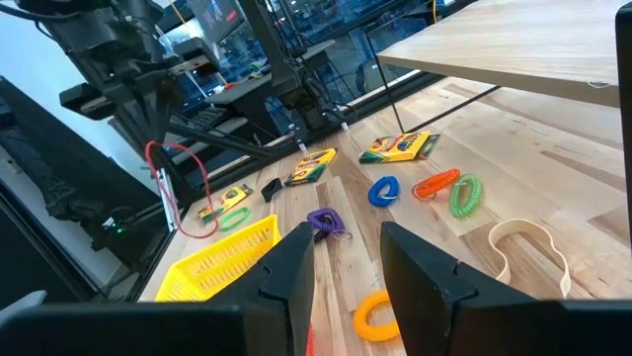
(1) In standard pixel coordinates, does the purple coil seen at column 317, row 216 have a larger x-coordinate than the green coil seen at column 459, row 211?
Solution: No
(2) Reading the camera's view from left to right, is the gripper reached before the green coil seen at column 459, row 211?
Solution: Yes
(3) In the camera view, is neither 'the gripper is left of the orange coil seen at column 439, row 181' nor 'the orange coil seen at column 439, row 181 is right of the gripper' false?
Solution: Yes
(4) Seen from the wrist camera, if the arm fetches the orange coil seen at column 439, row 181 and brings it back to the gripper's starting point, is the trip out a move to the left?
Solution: No
